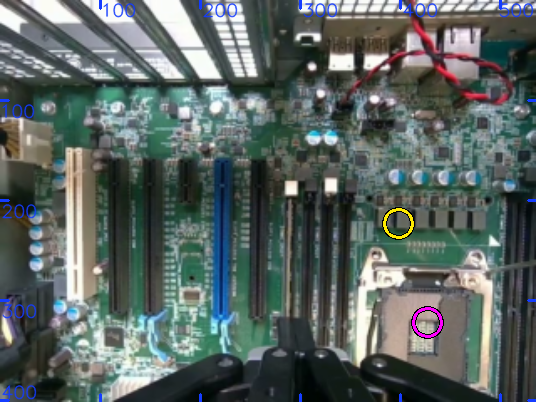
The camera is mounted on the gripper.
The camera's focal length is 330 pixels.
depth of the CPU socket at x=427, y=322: 19 centimeters
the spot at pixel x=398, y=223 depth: 18 centimeters
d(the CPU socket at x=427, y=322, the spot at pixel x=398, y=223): 6 centimeters
